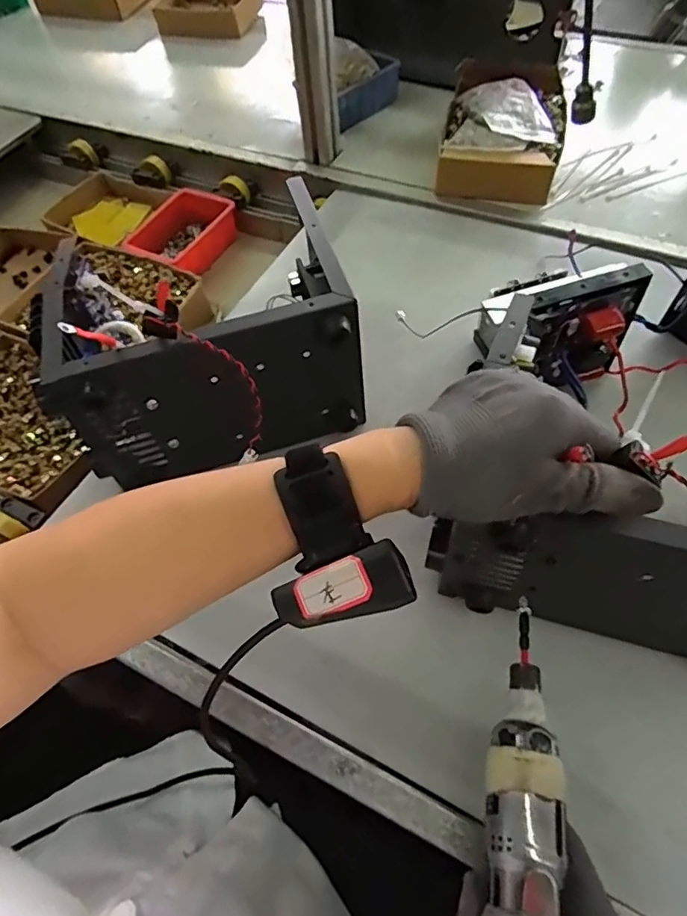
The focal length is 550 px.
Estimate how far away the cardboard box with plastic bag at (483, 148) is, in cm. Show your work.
Edge pixels: (500, 64), (500, 202)
Real size ≈ 17.9 cm
Size in the image = 202 − 64 = 138 px
Distance from the camera = focal length × real size ÷ size in the image = 550 × 17.9 ÷ 138 = 71.3 cm
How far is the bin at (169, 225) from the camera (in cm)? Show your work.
Edge pixels: (122, 245), (234, 204)
Real size ≈ 16.8 cm
Size in the image = √((234 − 122)² + (245 − 204)²) = 119 px
Distance from the camera = focal length × real size ÷ size in the image = 550 × 16.8 ÷ 119 = 77.6 cm
